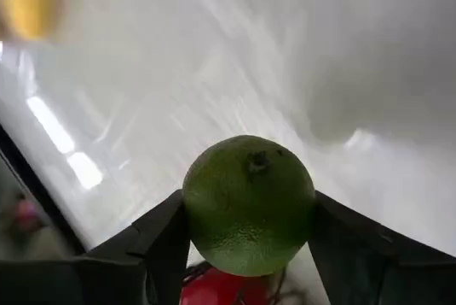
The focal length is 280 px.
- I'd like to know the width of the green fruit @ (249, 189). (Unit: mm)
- about 42 mm
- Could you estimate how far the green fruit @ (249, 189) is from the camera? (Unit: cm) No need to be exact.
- about 8 cm
